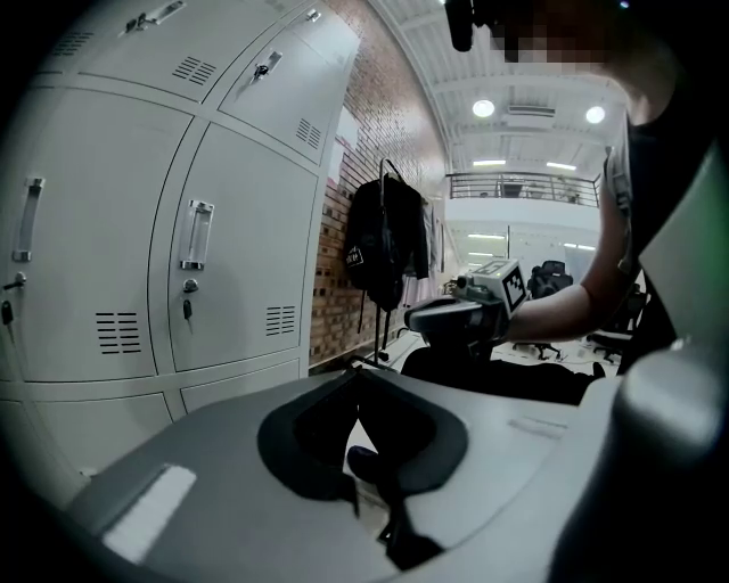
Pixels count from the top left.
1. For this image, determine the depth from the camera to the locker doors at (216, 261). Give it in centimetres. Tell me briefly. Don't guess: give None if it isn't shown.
Depth: 22.8 cm.
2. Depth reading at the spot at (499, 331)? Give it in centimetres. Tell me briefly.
Estimated at 20.7 cm.
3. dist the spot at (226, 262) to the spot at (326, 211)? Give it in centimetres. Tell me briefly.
Roughly 89.4 cm.
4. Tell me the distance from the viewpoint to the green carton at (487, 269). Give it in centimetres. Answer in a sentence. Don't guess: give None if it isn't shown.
None
